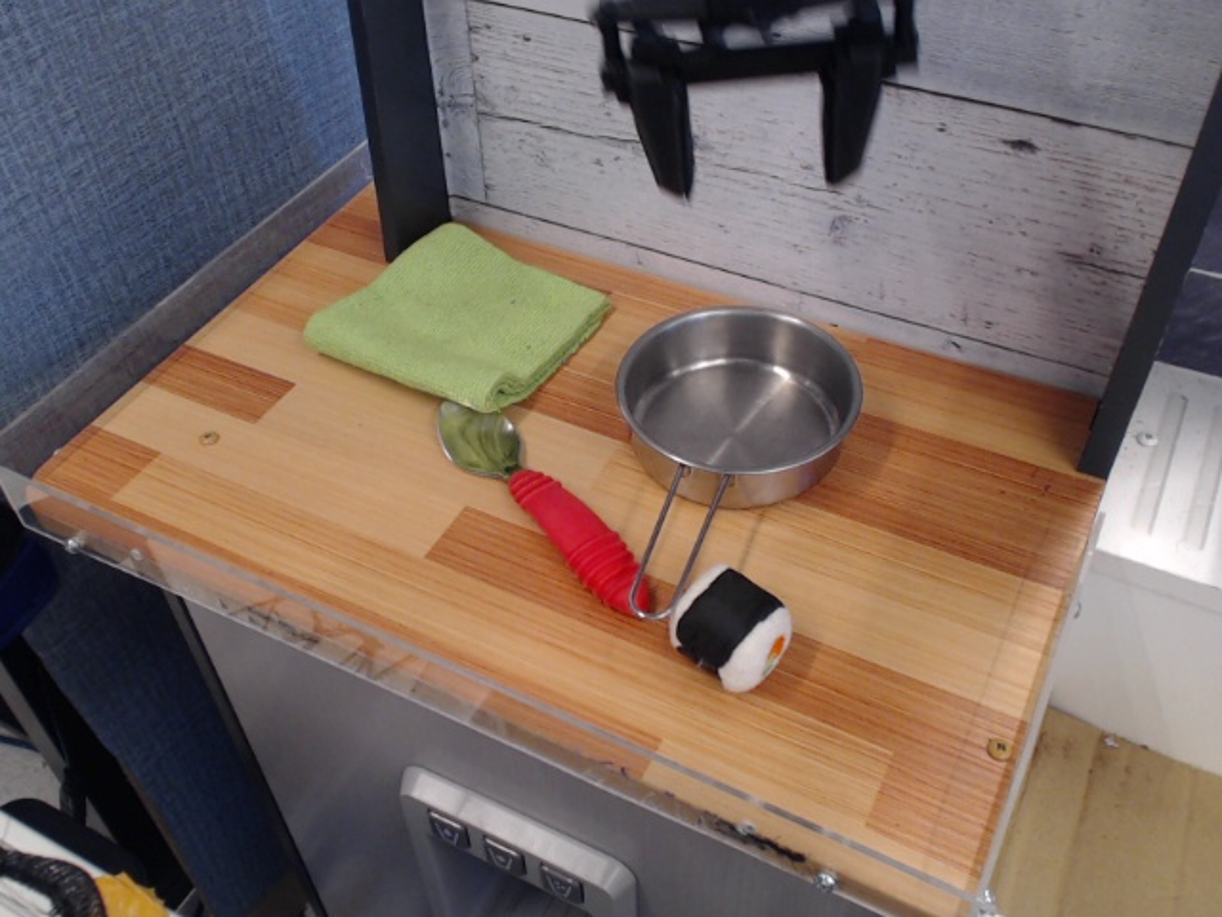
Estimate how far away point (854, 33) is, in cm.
36.5
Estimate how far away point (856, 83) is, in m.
0.367
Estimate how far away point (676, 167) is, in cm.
39.5
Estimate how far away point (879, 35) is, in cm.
36.4
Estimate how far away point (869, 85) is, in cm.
36.8
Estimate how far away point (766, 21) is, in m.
0.356
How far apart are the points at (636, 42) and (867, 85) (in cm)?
7.5
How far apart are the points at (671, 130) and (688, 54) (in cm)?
2.5
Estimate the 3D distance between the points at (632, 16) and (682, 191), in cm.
6.3
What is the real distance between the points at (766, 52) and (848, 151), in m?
0.043
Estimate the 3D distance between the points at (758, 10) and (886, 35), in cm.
4.6
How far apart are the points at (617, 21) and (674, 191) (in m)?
0.062
